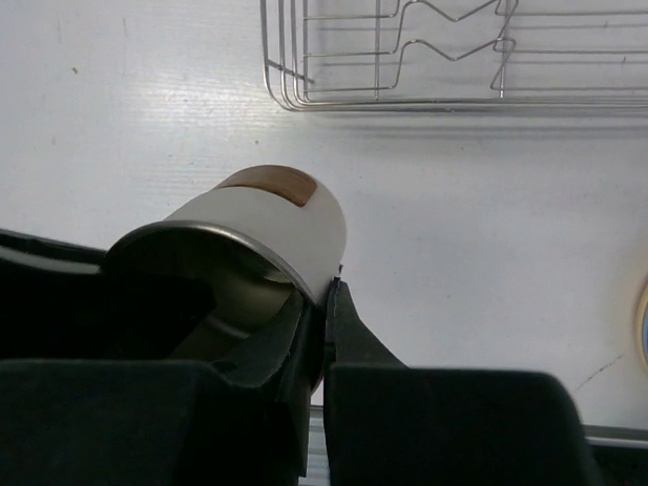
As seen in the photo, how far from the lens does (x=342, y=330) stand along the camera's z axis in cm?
9.6

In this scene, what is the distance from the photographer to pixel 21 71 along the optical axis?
409 mm

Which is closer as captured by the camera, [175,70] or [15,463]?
[15,463]

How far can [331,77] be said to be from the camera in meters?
0.383

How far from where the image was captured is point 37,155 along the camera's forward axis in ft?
1.397

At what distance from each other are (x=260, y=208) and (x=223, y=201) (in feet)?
0.044

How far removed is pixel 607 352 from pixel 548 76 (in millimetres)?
287

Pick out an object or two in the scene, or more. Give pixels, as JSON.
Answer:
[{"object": "wire rack", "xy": [413, 48]}]

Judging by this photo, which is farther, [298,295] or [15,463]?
[298,295]

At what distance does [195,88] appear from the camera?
397 millimetres

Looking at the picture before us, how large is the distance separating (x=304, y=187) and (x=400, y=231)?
0.846 ft

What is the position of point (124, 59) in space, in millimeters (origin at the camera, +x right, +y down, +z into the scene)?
(-191, -176, 397)

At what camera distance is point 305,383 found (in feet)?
0.131

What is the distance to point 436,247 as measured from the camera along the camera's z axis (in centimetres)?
41.1

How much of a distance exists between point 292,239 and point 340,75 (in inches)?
11.62

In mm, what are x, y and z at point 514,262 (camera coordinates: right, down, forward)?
(191, 20, 408)

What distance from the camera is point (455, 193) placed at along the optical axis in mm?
398
